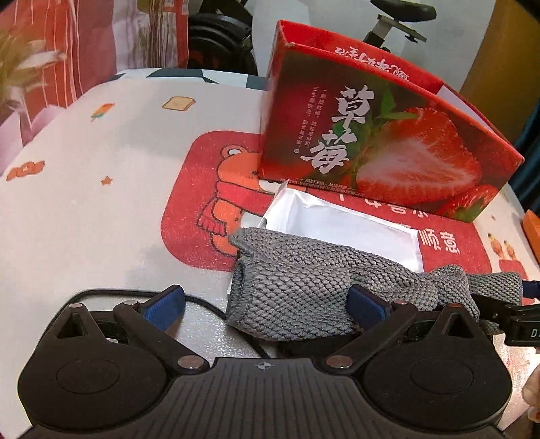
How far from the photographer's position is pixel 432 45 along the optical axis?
62.8 centimetres

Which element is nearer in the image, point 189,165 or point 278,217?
point 278,217

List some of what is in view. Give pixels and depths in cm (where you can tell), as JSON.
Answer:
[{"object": "black cable", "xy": [207, 304]}, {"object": "grey knitted cloth", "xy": [297, 287], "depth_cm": 11.7}, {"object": "box", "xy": [371, 135], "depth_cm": 18.6}, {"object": "flat white packet", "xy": [337, 226], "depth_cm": 18.1}]

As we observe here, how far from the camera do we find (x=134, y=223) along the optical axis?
182mm

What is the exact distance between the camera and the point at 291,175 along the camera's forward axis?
8.97 inches

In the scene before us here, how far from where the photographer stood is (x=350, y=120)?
0.18 metres

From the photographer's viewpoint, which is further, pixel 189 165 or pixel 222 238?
pixel 189 165

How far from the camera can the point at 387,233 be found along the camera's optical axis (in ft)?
0.63

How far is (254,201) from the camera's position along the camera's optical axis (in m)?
0.22

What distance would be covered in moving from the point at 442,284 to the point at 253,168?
19.4 centimetres

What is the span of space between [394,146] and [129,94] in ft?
1.22

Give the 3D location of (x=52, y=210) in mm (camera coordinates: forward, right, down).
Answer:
(170, -195, -15)

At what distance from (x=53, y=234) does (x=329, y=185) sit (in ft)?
0.84

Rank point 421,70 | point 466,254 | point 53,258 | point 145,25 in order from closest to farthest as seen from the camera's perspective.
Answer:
point 53,258 → point 466,254 → point 421,70 → point 145,25

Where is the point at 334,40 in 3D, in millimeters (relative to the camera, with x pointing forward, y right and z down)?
(287, 102, -275)

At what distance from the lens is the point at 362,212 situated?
233mm

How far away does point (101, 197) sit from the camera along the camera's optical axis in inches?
7.46

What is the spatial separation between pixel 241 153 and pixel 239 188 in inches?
2.06
